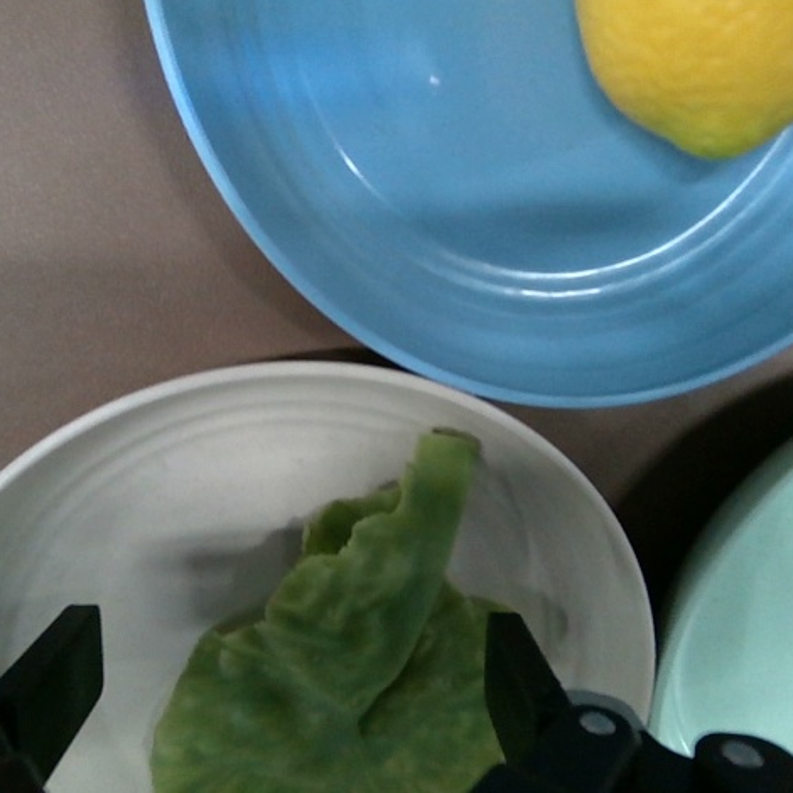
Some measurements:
left or right from the fingertips to the blue plate at (415, 144):
right
claw tip to the lemon distance:
15.2 cm
vertical error from the gripper axis to the blue plate at (415, 144), wrist view:
up 12.1 cm
